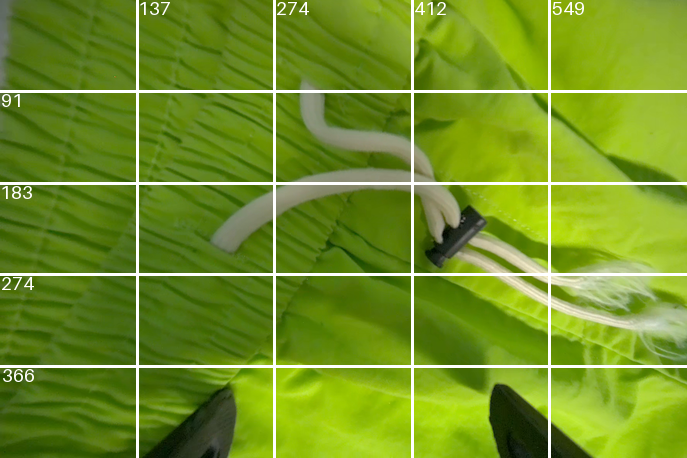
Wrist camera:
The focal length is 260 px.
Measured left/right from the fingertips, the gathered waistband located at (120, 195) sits 0.07 meters to the left.
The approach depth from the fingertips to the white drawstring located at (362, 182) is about 0.02 meters.
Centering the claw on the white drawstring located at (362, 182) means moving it 0.00 meters to the right and 0.07 meters up.
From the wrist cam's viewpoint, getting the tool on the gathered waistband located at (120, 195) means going up.
